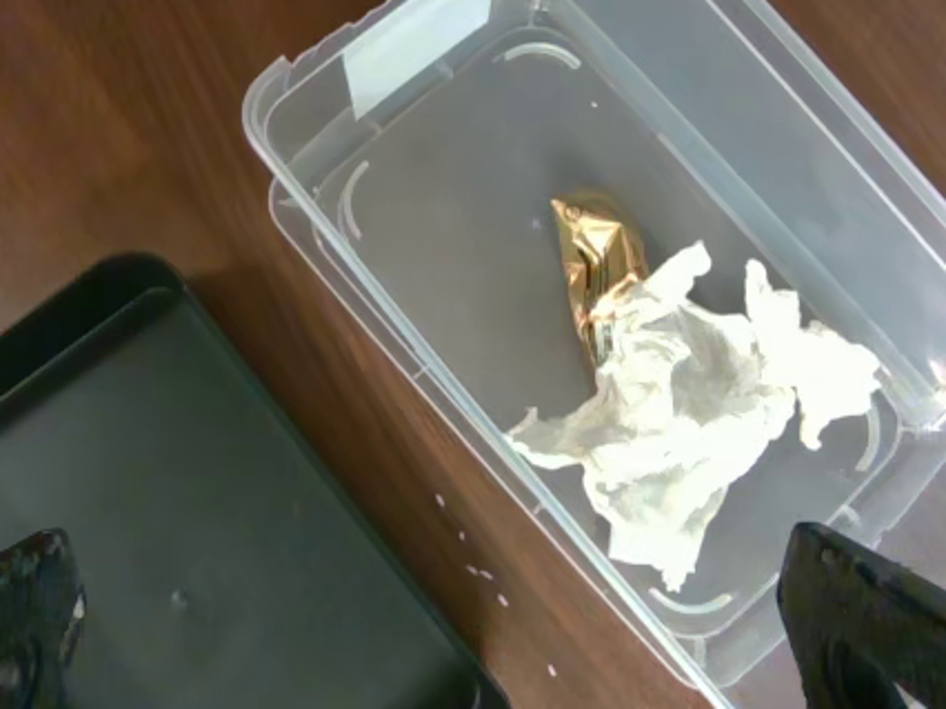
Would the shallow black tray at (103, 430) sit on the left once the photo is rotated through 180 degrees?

No

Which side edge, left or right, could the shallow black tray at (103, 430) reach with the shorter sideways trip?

Left

